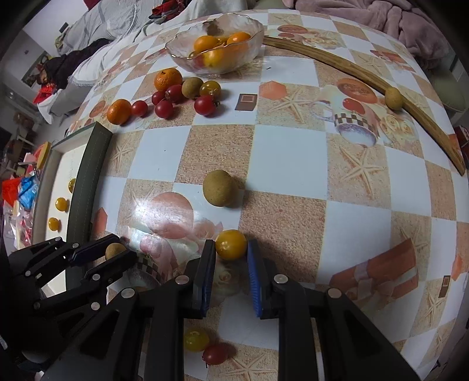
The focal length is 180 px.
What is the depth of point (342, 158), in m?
0.130
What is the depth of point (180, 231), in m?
0.148
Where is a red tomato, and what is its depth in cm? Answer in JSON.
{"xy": [163, 109], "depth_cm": 17.2}
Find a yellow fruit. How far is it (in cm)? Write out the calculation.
Pixel: (232, 242)
Opposite edges: (215, 244), (246, 244)
Apparent size = 246 - 215 = 31 px
Physical size ~ 2.1 cm
Depth = focal length * physical size / apparent size = 180 * 2.1 / 31 = 12.2 cm
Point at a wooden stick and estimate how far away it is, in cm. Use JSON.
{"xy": [344, 65], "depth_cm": 14.1}
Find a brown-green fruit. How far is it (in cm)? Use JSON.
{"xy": [191, 86], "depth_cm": 16.4}
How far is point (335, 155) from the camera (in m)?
0.132
